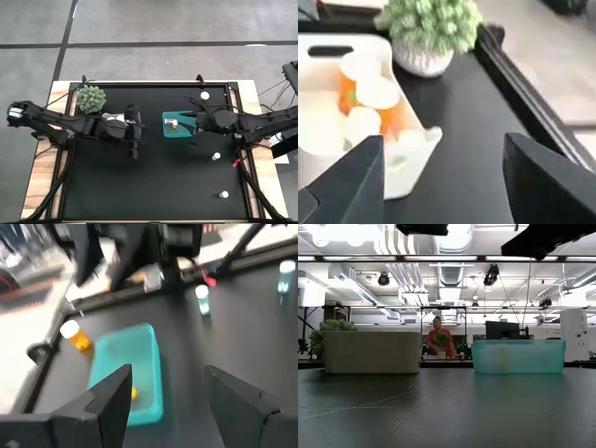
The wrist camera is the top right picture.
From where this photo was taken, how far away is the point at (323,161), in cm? 33.7 cm
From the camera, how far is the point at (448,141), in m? 0.505 m
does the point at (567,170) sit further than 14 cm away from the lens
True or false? False
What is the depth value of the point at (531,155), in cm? 9.3 cm
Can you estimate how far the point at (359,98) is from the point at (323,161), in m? 0.105 m
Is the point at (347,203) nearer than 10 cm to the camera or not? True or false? True
